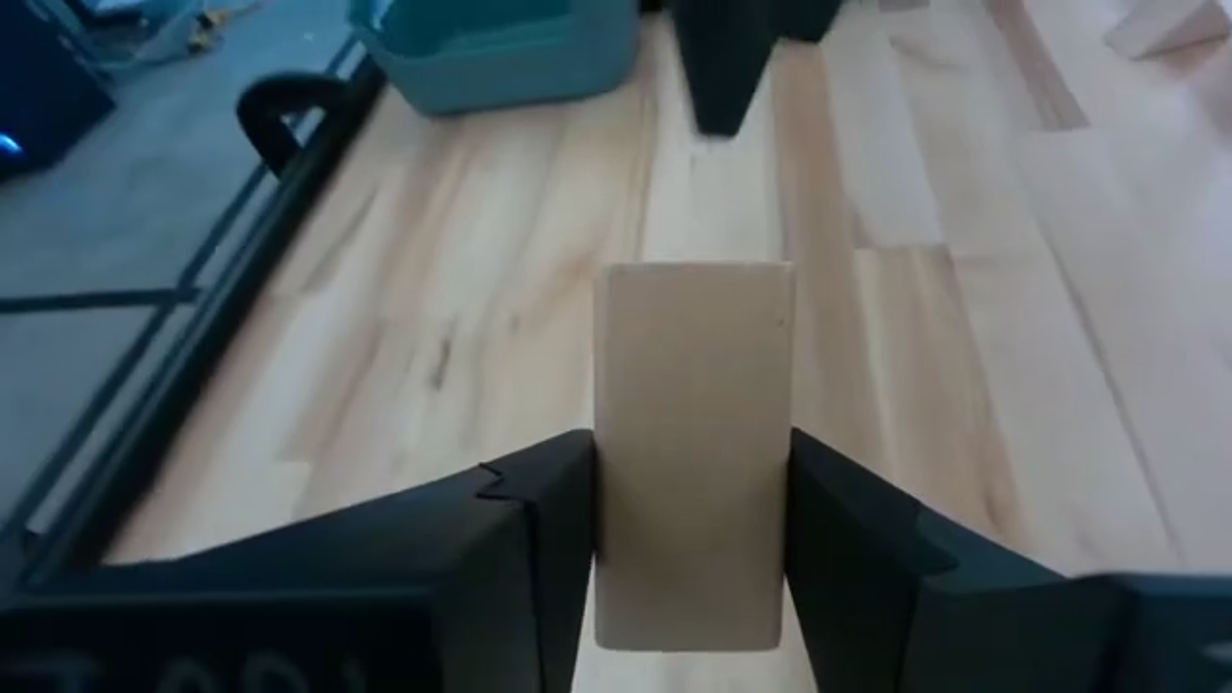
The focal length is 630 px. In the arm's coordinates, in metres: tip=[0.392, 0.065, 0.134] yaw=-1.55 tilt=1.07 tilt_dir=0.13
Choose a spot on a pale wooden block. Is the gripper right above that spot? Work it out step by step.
Pale wooden block: at (690, 318)
Going straight down, the gripper lands at: (679, 462)
Error right in the image ~ 0.006 m
Error up in the image ~ 0.009 m
Image right, in the arm's axes = (cos(yaw), sin(yaw)) = (cos(-1.55), sin(-1.55)) = (0.021, -1.000)
Image up, in the arm's axes = (-sin(yaw), cos(yaw)) = (1.000, 0.021)
Move = error right * image right + error up * image up = 0.006 * (0.021, -1.000) + 0.009 * (1.000, 0.021) = (0.009, -0.006) m
Goal = tip + move = (0.392, 0.065) + (0.009, -0.006) = (0.401, 0.059) m
Distance to move = sqrt(0.009**2 + (-0.006)**2) = 0.011 m
Lined up (within 0.02 m)? 0.011 < 0.02, so yes
